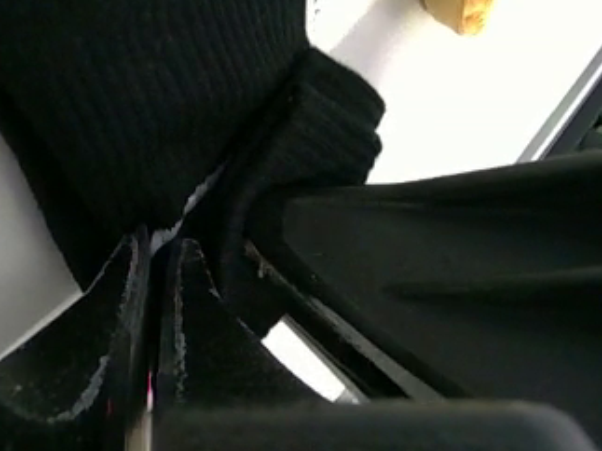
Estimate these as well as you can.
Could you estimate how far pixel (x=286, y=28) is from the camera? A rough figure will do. Approximately 15 centimeters.
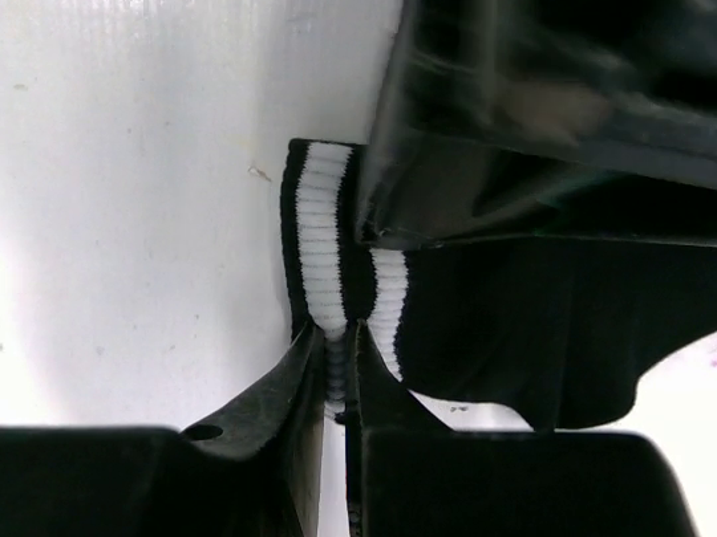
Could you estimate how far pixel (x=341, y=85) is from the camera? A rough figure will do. Approximately 14 centimeters.
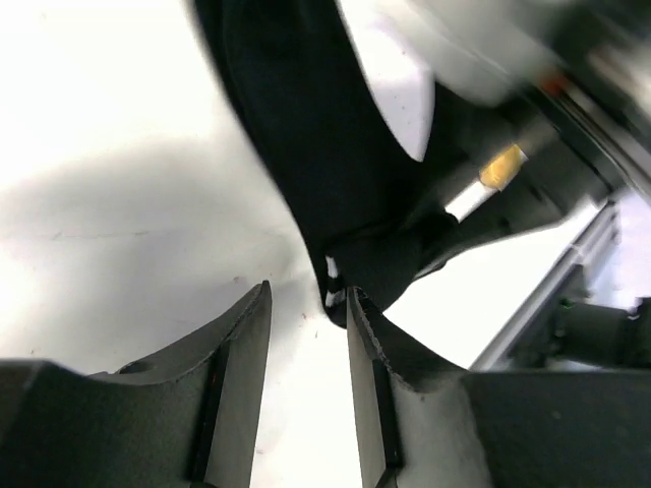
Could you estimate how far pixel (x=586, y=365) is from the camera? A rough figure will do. Approximately 40 centimeters.
